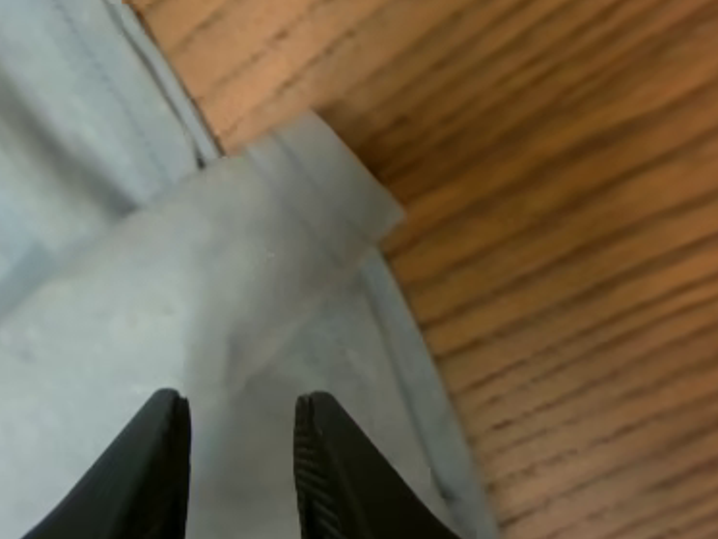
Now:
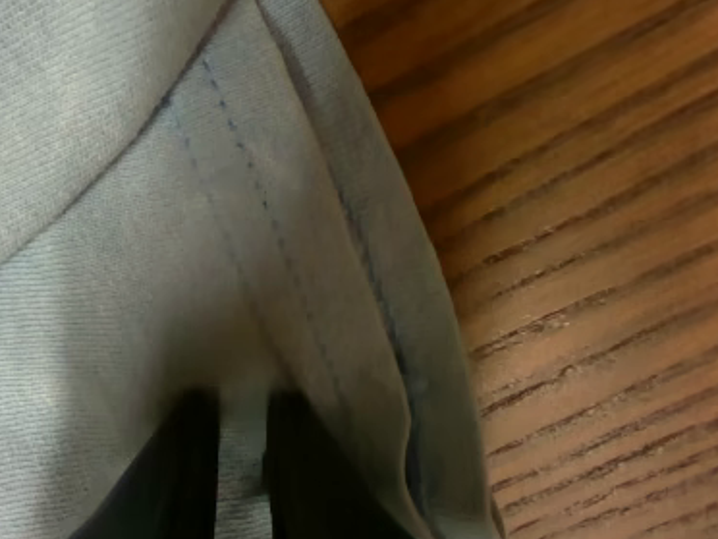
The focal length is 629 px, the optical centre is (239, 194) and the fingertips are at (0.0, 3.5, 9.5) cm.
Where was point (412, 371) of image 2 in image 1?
[449, 497]
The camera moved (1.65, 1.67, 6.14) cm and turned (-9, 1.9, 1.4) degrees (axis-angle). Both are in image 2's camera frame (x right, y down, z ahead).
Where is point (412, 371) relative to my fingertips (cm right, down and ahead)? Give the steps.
In image 1: (449, 497)
Lens distortion: small
With the camera's turn undone = (449, 497) rotated by (9, -1.9, -1.4) degrees = (420, 376)
Shift in x = 420 - 412 = 8 px, too small to triangulate
Estimated depth ~ 8.9 cm
Right of the camera = (x - centre x) * depth / focal length = (412 - 239) * 8.9 / 629 = 2.4 cm
Down from the camera = (y - centre y) * depth / focal length = (371 - 194) * 8.9 / 629 = 2.5 cm
Offset = (right, down, depth) - fingertips = (2.4, 2.5, 8.9) - (0.0, 3.5, 9.5) = (2.4, -1.0, -0.6) cm
Would the fingertips close on that exact spot? maybe
